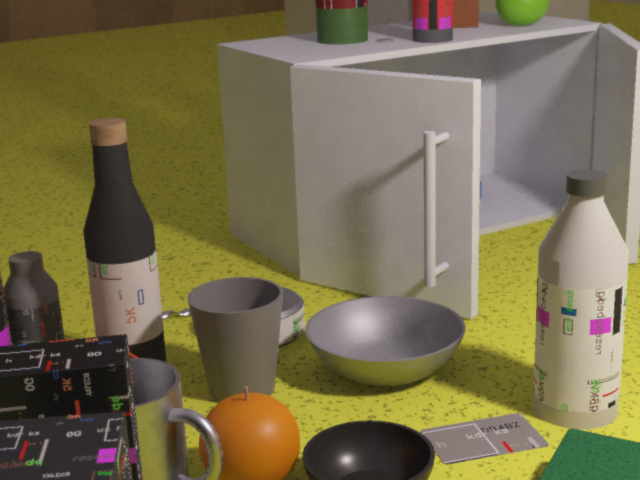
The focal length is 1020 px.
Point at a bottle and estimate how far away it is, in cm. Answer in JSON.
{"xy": [580, 310], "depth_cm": 77.0}
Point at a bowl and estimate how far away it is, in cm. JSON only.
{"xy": [385, 338], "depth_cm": 95.3}
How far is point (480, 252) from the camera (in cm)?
119.1
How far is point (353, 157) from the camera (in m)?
1.032
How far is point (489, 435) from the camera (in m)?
0.797
